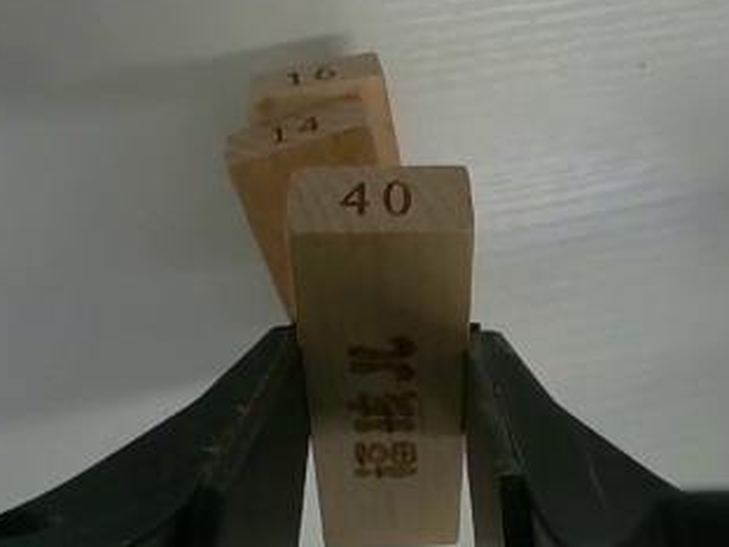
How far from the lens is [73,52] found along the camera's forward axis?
0.588ft

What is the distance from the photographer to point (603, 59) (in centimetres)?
19.0

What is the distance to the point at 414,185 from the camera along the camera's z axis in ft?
0.402

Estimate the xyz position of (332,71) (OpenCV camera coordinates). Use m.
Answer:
(-0.006, -0.037, 0.166)

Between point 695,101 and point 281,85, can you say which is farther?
point 695,101

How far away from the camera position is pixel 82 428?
0.225 m

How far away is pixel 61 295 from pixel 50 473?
0.051m

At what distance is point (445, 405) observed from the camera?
14.1cm

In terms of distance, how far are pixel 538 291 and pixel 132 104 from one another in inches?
4.00

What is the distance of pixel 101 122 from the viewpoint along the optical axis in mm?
187

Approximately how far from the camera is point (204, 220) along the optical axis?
200 mm

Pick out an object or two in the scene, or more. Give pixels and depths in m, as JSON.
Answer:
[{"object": "block", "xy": [377, 281], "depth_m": 0.125}]

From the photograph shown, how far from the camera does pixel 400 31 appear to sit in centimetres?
18.3

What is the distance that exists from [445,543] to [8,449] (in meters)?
0.116

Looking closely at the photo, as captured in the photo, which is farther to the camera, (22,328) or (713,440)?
(713,440)

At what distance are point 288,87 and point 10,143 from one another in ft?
0.209

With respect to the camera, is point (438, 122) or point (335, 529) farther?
point (438, 122)

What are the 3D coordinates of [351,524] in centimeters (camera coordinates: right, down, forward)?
(-0.2, 4.4, 16.2)
